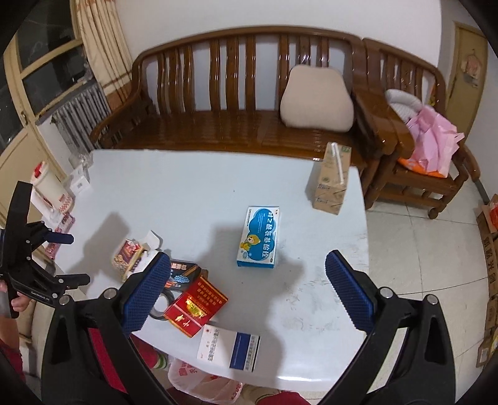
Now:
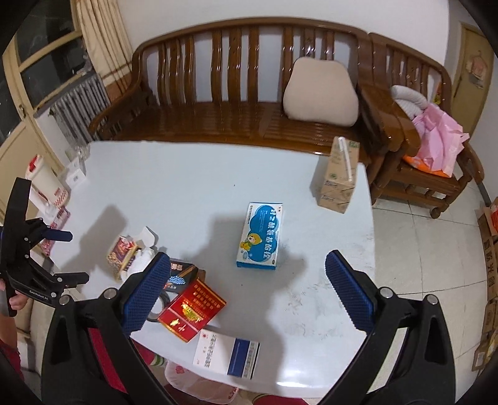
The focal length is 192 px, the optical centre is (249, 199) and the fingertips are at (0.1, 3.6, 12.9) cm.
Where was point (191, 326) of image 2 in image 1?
[195, 321]
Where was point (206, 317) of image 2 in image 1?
[209, 313]
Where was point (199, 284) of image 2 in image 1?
[203, 281]
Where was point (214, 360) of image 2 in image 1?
[217, 355]
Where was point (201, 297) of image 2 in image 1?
[205, 293]
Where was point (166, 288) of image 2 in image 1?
[171, 287]
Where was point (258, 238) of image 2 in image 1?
[257, 238]
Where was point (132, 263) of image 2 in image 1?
[138, 264]
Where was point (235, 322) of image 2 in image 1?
[236, 317]
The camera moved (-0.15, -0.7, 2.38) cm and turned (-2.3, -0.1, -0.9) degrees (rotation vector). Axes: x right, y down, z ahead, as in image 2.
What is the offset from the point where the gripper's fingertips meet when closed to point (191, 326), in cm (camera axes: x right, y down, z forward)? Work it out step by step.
Same point in image 1: (195, 321)
Lens distortion: too large to triangulate
Depth ~ 21.3 cm
Right of the camera ~ -8.0 cm
Down from the camera ~ 17.4 cm
Offset = (right, down, depth) - fingertips = (-8.0, 17.4, 21.3) - (0.1, 3.6, 12.9) = (-8.1, 13.8, 8.4) cm
Between the fingers? no
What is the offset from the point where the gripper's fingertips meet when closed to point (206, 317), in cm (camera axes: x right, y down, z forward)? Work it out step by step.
Same point in image 1: (209, 313)
Lens distortion: too large to triangulate
Depth ~ 22.4 cm
Right of the camera ~ -5.9 cm
Down from the camera ~ 16.2 cm
Offset = (right, down, depth) - fingertips = (-5.9, 16.2, 22.4) - (0.1, 3.6, 12.9) = (-6.0, 12.6, 9.5) cm
Between the fingers? no
